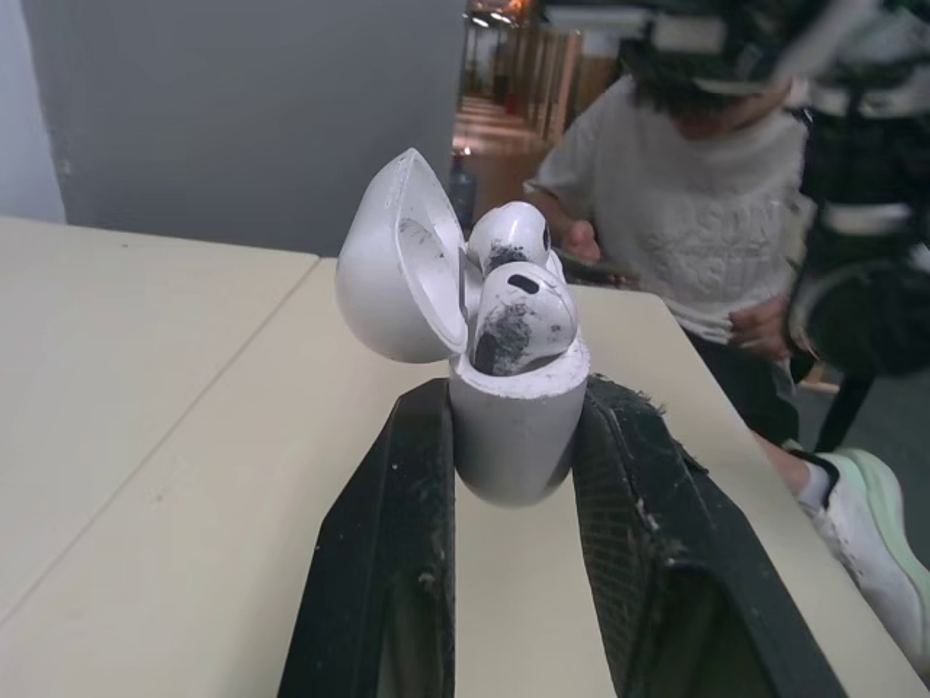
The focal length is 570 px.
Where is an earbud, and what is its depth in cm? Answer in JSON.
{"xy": [528, 319], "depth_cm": 7.4}
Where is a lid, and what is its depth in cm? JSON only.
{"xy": [398, 268], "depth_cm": 7.4}
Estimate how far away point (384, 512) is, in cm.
6.4
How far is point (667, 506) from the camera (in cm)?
6.3
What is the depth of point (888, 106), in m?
0.234
